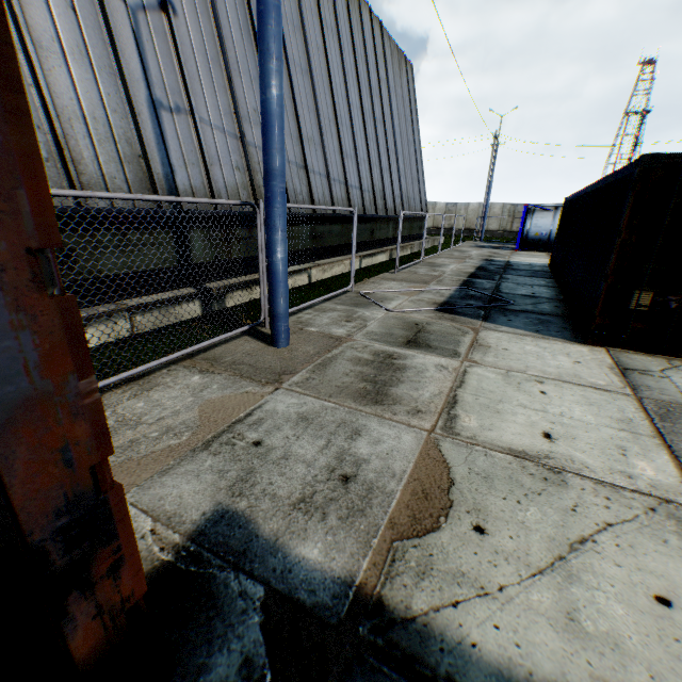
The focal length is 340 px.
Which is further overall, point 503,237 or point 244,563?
point 503,237

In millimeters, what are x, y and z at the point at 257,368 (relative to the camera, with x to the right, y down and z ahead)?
(-1165, 379, 4750)

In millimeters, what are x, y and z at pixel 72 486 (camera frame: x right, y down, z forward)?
(-863, 468, 1098)

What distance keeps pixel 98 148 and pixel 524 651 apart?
807 centimetres

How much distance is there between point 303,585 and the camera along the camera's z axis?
2.01 metres

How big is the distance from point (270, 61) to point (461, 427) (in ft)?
15.9

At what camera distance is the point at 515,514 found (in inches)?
99.9

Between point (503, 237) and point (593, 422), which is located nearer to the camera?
point (593, 422)

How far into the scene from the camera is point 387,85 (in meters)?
18.4

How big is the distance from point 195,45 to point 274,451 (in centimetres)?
917

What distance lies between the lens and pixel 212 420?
3545mm

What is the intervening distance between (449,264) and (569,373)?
37.6 feet

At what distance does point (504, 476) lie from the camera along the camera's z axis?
2900 millimetres

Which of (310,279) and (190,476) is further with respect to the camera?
(310,279)

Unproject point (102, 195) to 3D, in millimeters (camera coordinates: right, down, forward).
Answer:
(-2435, -1487, 3486)

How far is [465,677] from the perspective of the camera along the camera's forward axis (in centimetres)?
163

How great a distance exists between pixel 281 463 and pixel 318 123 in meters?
12.6

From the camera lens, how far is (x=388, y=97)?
18500mm

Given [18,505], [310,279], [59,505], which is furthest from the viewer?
[310,279]

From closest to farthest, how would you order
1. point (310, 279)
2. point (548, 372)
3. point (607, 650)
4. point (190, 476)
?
1. point (607, 650)
2. point (190, 476)
3. point (548, 372)
4. point (310, 279)

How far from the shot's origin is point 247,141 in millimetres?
8914

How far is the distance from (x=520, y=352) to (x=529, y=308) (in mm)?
3375

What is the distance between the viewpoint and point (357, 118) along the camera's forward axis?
49.0 feet
